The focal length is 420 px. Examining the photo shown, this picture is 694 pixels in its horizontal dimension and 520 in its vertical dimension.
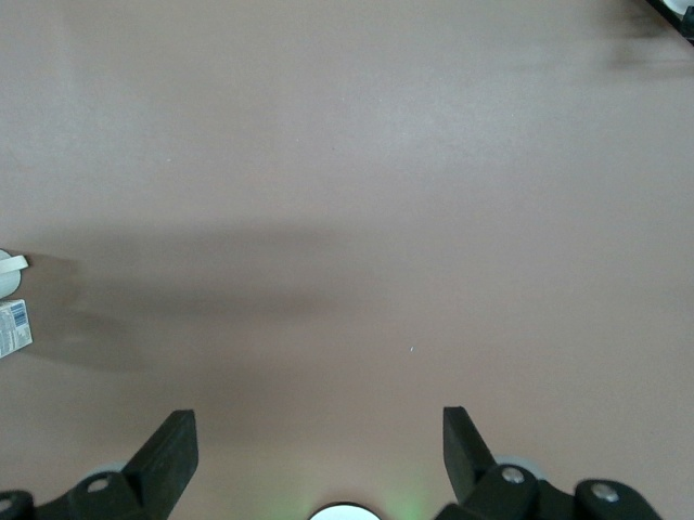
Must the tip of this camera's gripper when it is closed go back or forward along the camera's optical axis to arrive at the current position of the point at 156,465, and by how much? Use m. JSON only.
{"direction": "back", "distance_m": 0.046}

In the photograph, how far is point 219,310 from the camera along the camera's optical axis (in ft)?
2.084

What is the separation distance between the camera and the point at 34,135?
589 millimetres

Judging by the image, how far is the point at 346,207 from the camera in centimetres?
59.2

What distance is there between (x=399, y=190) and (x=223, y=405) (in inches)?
17.19

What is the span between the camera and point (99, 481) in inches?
4.07

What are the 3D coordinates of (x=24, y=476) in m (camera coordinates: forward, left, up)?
(0.718, 0.560, -0.370)

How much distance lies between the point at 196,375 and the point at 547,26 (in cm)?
70.1

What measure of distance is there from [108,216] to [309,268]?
0.996 ft

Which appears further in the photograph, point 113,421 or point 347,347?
point 113,421

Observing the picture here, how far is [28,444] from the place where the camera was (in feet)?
2.305

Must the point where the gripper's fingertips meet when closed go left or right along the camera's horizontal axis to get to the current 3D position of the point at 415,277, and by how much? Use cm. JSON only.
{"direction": "right", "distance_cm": 10.7}

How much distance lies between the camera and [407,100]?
1.829 feet

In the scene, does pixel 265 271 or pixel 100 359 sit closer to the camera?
pixel 265 271

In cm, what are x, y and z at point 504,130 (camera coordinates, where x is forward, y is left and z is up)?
(56.1, -20.8, 17.6)

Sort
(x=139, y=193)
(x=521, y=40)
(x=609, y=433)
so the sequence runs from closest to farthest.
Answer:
(x=521, y=40) < (x=139, y=193) < (x=609, y=433)

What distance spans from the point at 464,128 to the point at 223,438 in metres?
0.604

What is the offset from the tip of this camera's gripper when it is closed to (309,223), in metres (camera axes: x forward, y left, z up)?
(0.436, 0.046, 0.114)

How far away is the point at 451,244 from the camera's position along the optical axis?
0.598 meters

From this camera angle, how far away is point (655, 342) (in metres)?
0.617

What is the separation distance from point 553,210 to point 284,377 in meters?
0.467

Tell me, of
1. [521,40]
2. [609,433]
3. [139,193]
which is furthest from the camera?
[609,433]

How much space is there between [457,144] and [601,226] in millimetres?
235

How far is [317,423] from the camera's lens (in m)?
0.671

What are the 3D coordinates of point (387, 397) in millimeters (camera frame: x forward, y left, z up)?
(655, -59, -212)

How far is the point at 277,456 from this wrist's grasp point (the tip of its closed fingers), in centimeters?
59.6

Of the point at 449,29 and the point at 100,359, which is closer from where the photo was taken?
the point at 449,29
